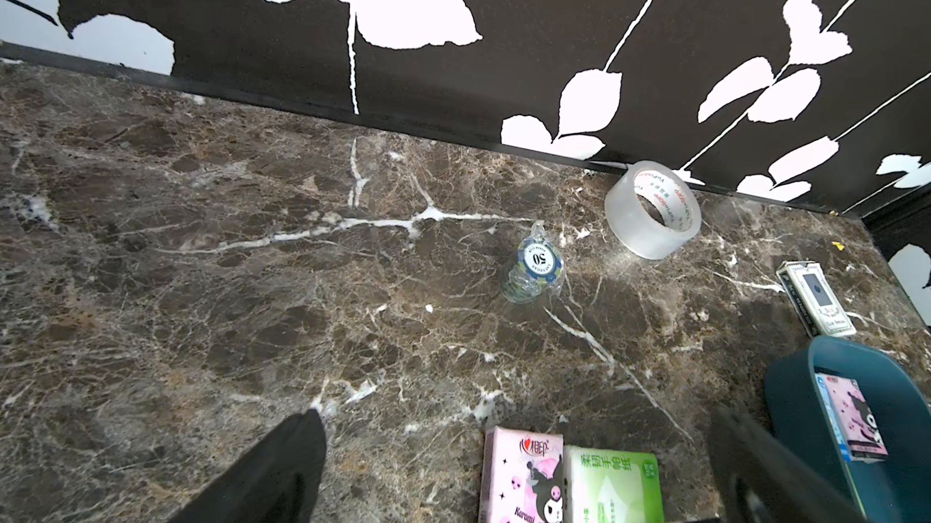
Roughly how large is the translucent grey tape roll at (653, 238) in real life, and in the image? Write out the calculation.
Physical size ≈ 9.2 cm
Edge pixels: (621, 178), (682, 244)
Size in the image = sqrt((682 - 621)^2 + (244 - 178)^2) = 90 px
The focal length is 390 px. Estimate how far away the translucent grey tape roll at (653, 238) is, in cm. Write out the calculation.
Distance = focal length * physical size / size in the image = 390 * 9.2 / 90 = 39.9 cm
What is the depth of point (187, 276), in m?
0.26
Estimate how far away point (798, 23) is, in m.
0.38
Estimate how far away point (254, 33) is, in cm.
32.8
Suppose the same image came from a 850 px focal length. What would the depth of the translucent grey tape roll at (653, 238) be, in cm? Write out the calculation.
Distance = focal length * physical size / size in the image = 850 * 9.2 / 90 = 86.9 cm
